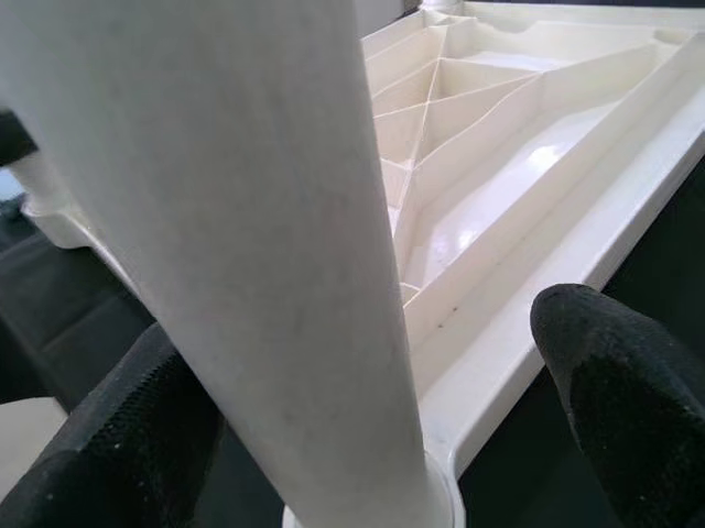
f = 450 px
In this picture, how far from the camera is the surface at 44,201, in cm? Write numbers in words.
thirty-one centimetres
In three-dimensional space, how far apart are the surface at 230,329 and the surface at 671,113, in cm? Write numbers in words.
thirty centimetres
Give the pixel coordinates of a leg.
221,221
